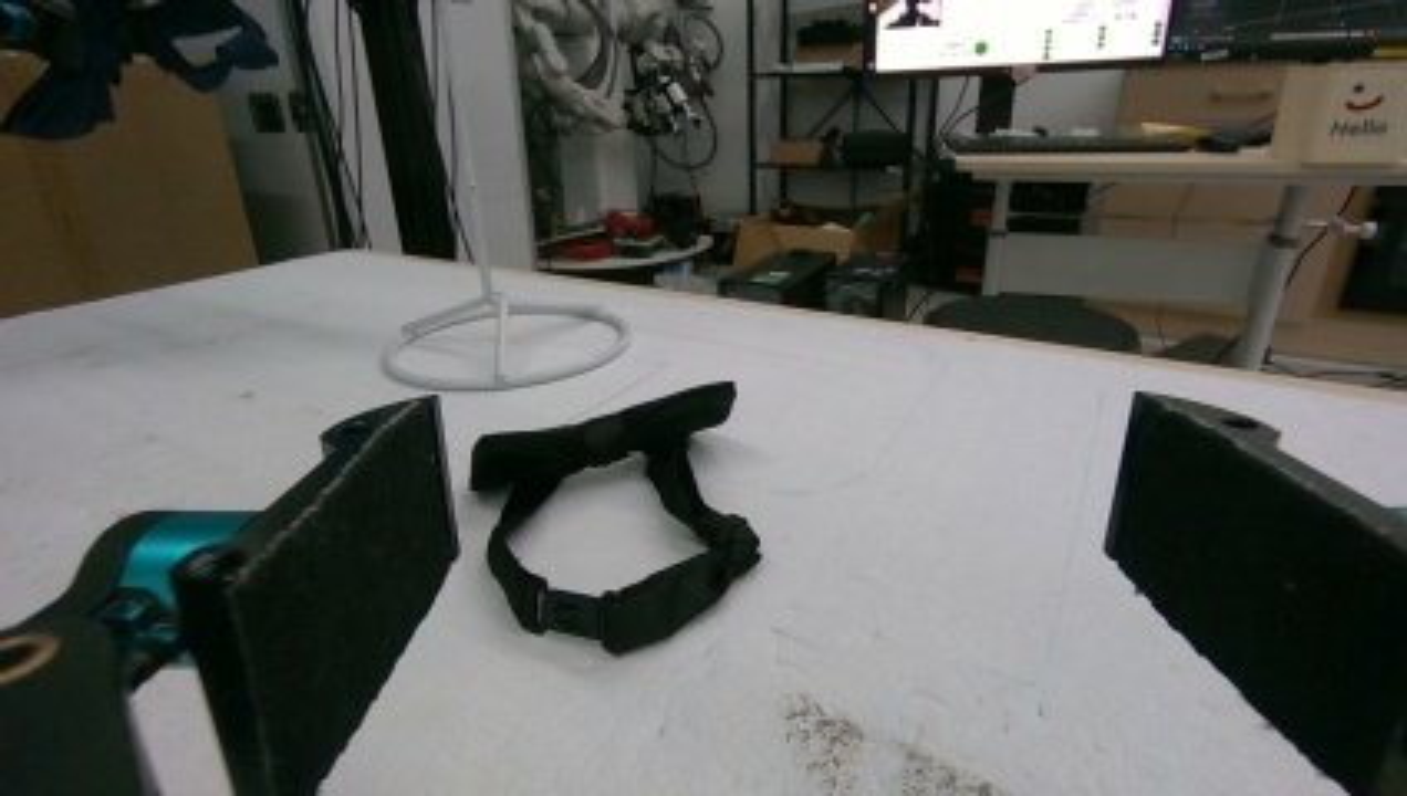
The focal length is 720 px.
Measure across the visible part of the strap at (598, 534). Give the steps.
Actual size: about 6.9 cm
Endpoints: (488, 559), (711, 509)
Apparent size = sqrt((711 - 488)^2 + (559 - 509)^2) = 229 px
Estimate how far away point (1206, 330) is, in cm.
213.1
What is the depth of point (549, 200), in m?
3.24
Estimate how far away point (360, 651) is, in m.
0.07
